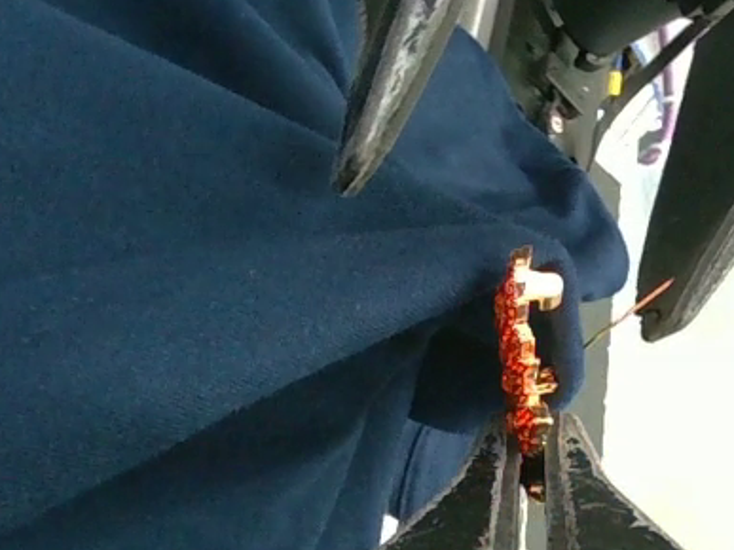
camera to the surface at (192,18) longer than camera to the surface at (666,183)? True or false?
True.
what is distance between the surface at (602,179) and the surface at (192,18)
Around 237 mm, point to point.
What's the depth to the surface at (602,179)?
Its depth is about 400 mm.
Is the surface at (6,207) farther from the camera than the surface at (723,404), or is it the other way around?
It would be the surface at (723,404).
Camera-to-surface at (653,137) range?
455 mm, roughly.
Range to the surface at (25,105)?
Roughly 178 mm.
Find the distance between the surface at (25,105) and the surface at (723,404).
Around 371 mm, point to point.
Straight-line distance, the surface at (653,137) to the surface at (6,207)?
~371 mm
